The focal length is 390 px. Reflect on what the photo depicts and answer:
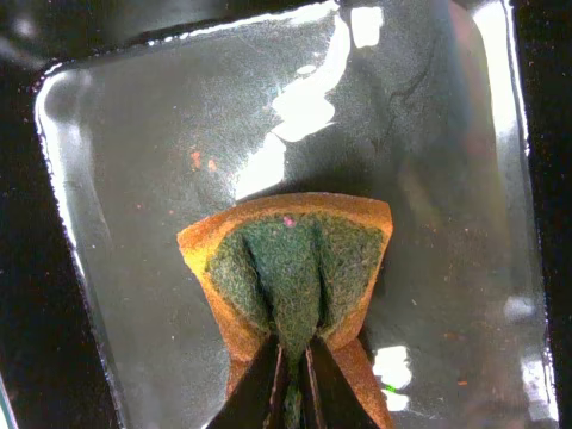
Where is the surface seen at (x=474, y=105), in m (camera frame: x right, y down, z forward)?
(0.065, -0.038, 0.132)

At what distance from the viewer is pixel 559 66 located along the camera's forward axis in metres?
0.111

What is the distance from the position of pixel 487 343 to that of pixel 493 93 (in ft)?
0.302

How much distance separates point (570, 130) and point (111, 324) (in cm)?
17.4

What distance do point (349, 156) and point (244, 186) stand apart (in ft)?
0.130

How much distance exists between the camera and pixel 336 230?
0.101 m

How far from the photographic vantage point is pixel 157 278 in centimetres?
15.1

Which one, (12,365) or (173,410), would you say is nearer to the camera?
(12,365)

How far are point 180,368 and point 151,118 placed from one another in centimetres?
9.9

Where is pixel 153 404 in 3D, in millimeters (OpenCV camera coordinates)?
(-55, 79, 160)

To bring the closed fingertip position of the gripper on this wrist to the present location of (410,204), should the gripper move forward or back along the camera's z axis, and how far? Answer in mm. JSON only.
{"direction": "forward", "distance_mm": 45}

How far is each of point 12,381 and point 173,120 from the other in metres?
0.100

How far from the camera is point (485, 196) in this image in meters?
0.136

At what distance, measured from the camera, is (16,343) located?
12.5cm

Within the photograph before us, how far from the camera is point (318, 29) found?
0.132m

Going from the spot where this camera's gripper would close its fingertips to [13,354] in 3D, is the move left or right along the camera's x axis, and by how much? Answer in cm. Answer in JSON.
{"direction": "left", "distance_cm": 8.8}

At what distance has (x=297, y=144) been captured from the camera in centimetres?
13.9

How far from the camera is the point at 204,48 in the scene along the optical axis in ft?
0.446

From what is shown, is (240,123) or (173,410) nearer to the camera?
(240,123)

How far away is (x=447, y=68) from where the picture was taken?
13.1 cm

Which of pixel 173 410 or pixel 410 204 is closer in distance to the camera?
pixel 410 204

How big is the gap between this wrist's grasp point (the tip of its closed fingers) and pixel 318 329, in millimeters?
10

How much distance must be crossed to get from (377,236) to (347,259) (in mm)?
10

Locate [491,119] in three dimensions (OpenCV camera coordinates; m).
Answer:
(0.071, -0.033, 0.132)

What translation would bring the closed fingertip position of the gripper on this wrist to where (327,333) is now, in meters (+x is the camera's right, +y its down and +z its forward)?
(0.009, -0.004, 0.006)
